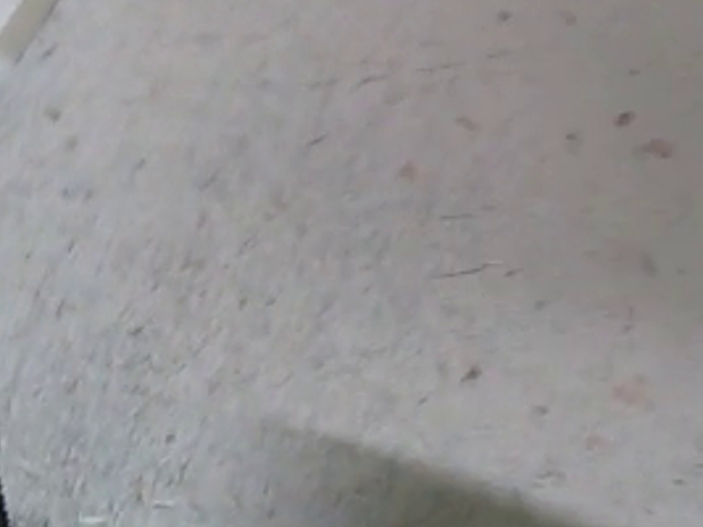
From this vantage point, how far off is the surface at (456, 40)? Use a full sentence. The distance from the camera to the surface at (456, 40) is 327 mm.
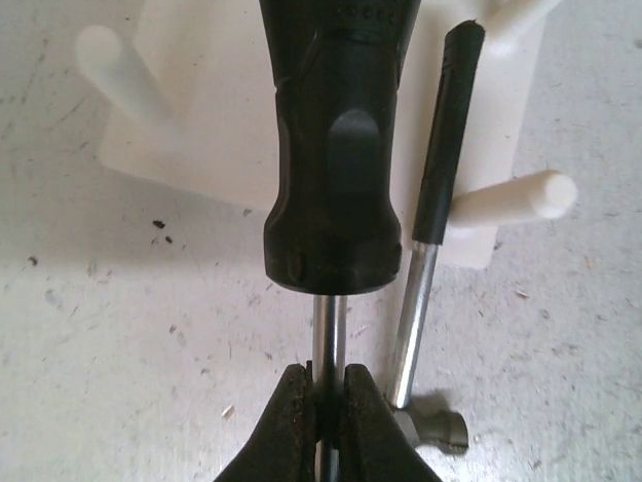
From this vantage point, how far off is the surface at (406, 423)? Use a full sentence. The distance from the camera to the surface at (406, 423) is 159 mm.
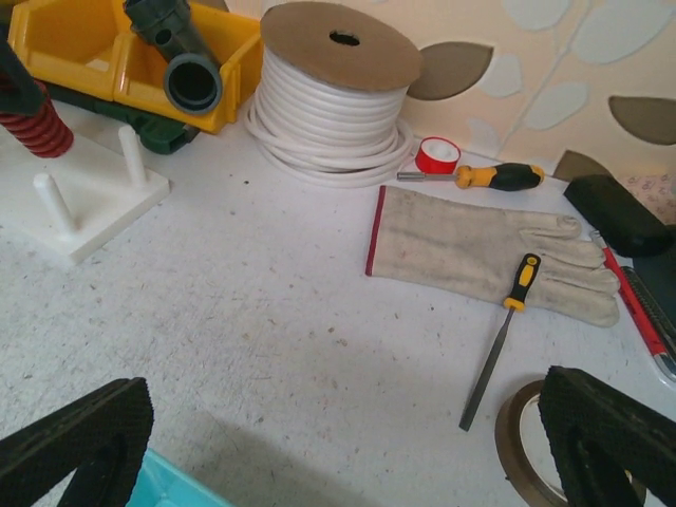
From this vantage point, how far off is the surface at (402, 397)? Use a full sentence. The distance from the camera to the surface at (402, 397) is 308 mm.
